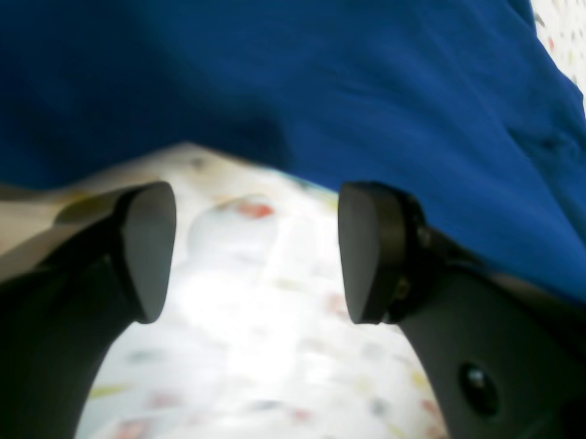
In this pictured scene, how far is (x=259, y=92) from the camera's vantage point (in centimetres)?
13.2

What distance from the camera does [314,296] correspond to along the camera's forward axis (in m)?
0.164

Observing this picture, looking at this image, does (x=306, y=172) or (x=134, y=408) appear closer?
(x=134, y=408)

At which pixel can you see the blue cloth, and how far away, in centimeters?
(293, 91), 14.2 centimeters

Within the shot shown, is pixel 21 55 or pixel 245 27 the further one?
pixel 245 27

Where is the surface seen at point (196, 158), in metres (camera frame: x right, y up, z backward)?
(-0.036, 0.023, -0.121)

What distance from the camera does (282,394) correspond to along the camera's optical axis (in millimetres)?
159

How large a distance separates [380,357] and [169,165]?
15.9cm

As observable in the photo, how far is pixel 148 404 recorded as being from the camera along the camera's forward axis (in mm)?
122

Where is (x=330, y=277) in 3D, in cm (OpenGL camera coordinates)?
(1.8, -2.9, -16.9)

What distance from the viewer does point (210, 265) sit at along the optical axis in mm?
130

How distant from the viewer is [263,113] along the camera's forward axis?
5.29 inches

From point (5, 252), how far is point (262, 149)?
9.4 cm

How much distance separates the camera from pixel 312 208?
0.156 metres

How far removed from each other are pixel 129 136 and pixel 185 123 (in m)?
0.020

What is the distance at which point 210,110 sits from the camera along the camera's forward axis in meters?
0.121

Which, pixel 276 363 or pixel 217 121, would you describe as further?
pixel 276 363

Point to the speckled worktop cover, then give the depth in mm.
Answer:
(257,341), 148 mm

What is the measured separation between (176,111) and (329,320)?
12.2 cm
